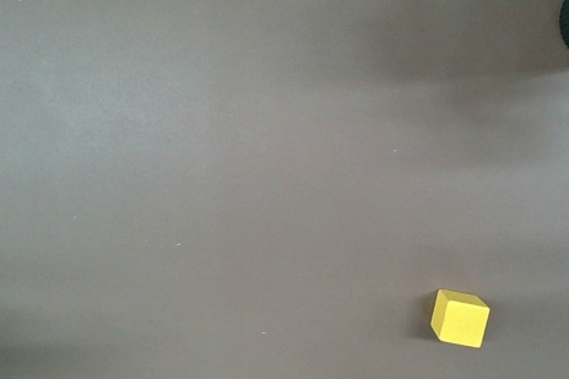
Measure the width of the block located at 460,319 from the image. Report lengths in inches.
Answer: 2.4 inches
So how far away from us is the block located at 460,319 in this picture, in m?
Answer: 0.535 meters
